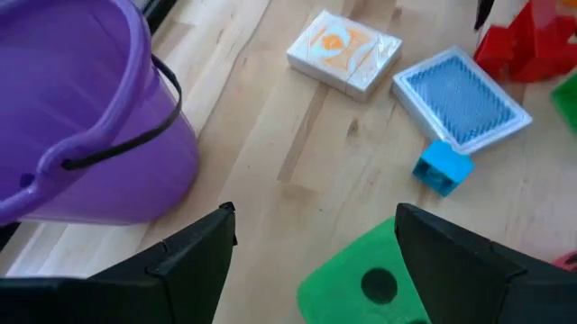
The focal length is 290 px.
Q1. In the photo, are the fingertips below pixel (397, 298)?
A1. No.

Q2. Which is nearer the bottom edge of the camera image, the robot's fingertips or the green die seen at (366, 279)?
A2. The green die seen at (366, 279) is closer to the bottom edge than the robot's fingertips.

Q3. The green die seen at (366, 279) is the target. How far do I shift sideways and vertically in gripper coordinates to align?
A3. In the gripper frame, pointing the fingers straight at the green die seen at (366, 279) calls for a shift of 1.0 inches right and 1.8 inches down.

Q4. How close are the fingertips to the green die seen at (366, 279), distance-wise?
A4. The green die seen at (366, 279) is 2.2 inches away.

